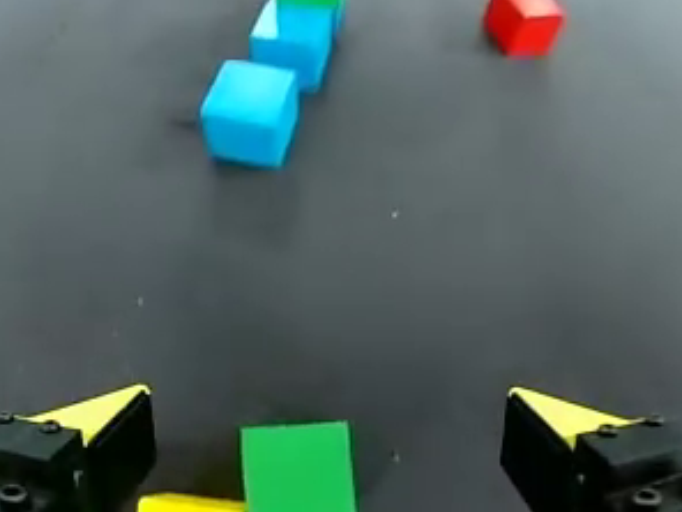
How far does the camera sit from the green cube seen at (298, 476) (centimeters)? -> Approximately 12.4 centimeters.
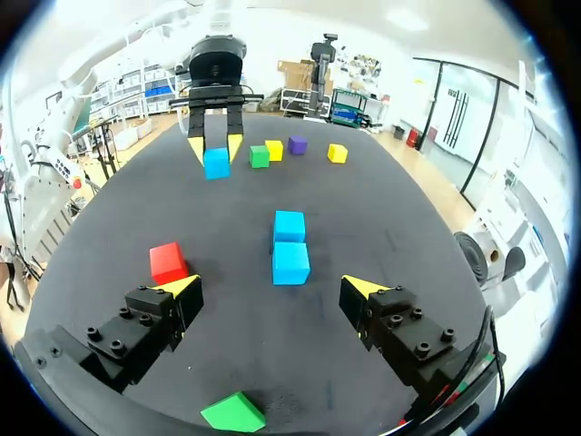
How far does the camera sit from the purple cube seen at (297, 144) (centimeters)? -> Approximately 37.7 centimeters.
